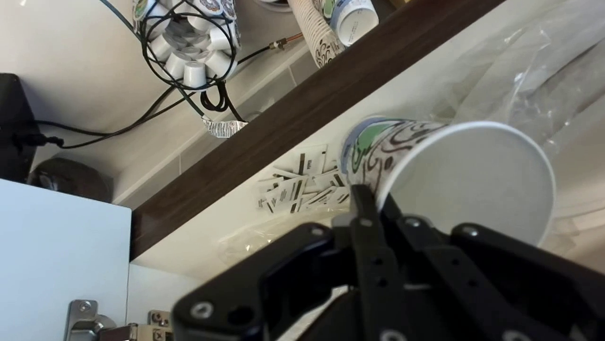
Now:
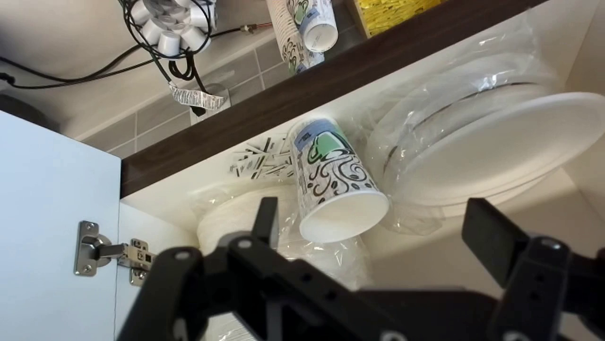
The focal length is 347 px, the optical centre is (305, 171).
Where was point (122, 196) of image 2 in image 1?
[132, 256]
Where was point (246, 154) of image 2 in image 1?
[275, 182]
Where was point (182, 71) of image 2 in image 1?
[215, 103]
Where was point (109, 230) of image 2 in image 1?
[113, 307]
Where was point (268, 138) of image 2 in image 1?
[301, 155]
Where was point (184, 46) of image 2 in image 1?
[211, 75]
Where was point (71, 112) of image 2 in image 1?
[121, 165]
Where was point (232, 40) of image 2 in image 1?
[264, 62]
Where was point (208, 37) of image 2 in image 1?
[233, 59]
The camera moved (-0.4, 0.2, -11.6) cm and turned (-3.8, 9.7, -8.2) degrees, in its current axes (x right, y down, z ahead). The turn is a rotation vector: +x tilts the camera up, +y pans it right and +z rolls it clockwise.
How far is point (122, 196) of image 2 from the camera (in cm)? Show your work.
Match in image 1: (132, 256)
Lens distortion: small
With the camera's turn undone = (132, 256) rotated by (3.8, -9.7, 8.2) degrees = (44, 208)
Disparity in x = 44 − 122 = -78 px
Pixels from centre = 44 − 305 = -261 px
Depth = (focal length × move right − pixels from centre × move ahead) / disparity = (347 × (-0.4) − (-261) × (-11.6)) / (-78) = (-138.8 − 3027.6) / (-78) = -3166.4 / (-78) = 40.6 cm
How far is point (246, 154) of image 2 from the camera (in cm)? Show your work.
Match in image 1: (275, 182)
Lens distortion: small
With the camera's turn undone = (275, 182) rotated by (3.8, -9.7, 8.2) degrees = (215, 150)
Disparity in x = 215 − 246 = -31 px
Pixels from centre = 215 − 305 = -90 px
Depth = (focal length × move right − pixels from centre × move ahead) / disparity = (347 × (-0.4) − (-90) × (-11.6)) / (-31) = (-138.8 − 1044) / (-31) = -1182.8 / (-31) = 38.2 cm
